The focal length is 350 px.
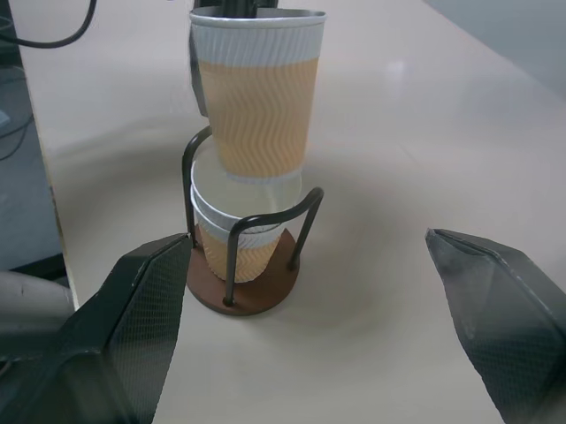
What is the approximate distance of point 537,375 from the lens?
62 mm

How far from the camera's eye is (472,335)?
0.080 metres

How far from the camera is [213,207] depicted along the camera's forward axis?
219mm

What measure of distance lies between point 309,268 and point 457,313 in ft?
0.769

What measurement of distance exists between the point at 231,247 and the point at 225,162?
0.055 metres

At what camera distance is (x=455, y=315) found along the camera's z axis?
3.40 inches

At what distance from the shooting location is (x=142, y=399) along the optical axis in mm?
68

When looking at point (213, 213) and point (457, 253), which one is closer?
point (457, 253)

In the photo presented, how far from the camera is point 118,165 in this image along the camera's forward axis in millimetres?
355

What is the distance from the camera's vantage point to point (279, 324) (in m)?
0.285

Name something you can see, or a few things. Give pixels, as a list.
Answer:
- wire cup holder (278, 290)

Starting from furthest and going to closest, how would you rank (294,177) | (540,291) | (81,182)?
(81,182) → (294,177) → (540,291)

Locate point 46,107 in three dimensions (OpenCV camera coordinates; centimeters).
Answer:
(-26.1, -11.8, 38.9)

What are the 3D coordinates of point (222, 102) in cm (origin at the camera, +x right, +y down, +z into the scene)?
(-2.8, -5.5, 17.5)

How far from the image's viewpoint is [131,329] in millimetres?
63

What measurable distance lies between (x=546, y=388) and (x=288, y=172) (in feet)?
0.527

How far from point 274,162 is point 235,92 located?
4.6cm

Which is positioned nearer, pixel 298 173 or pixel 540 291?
pixel 540 291
